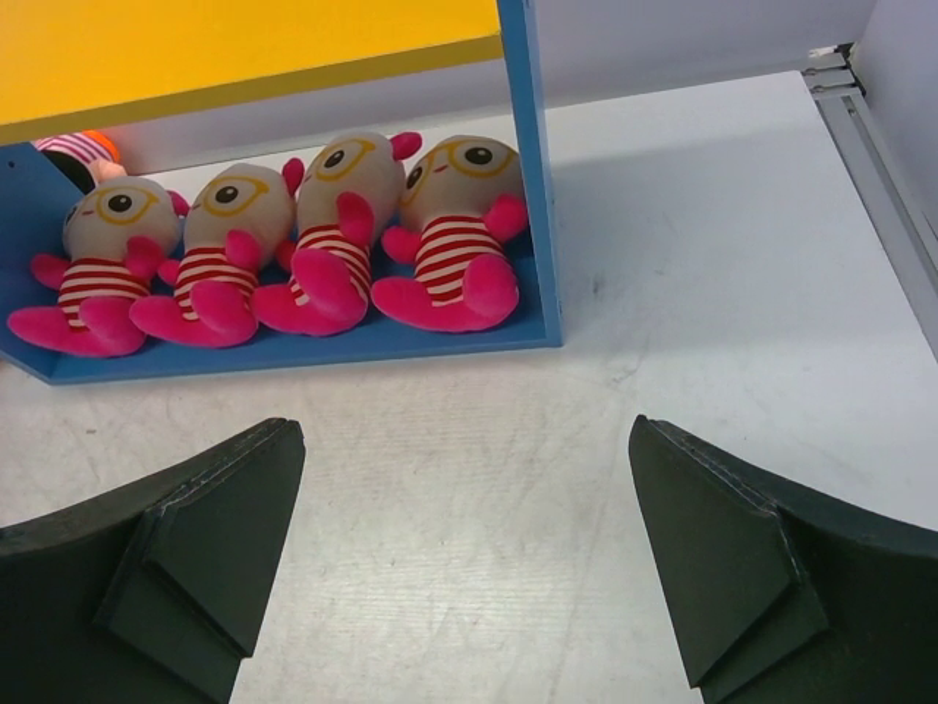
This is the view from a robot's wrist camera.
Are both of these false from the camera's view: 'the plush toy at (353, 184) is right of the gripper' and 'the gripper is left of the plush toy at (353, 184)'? yes
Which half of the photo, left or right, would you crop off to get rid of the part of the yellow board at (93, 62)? left
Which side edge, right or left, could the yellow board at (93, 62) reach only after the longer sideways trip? right
